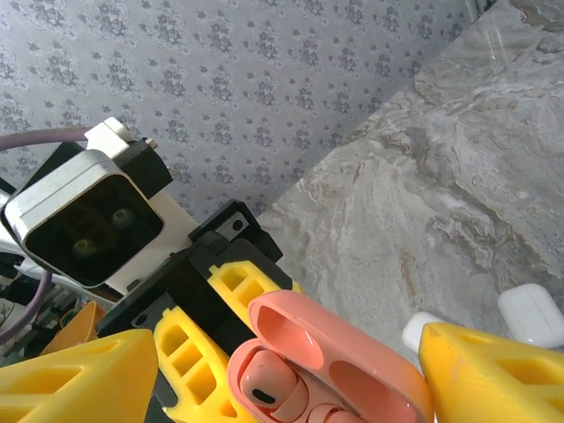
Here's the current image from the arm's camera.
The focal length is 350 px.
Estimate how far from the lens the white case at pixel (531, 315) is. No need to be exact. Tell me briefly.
Close to 31 cm.
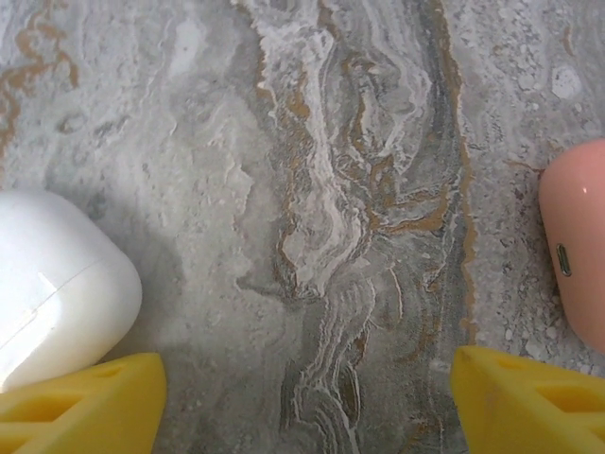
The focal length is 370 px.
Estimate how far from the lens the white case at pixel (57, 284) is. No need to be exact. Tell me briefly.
Close to 8 cm.
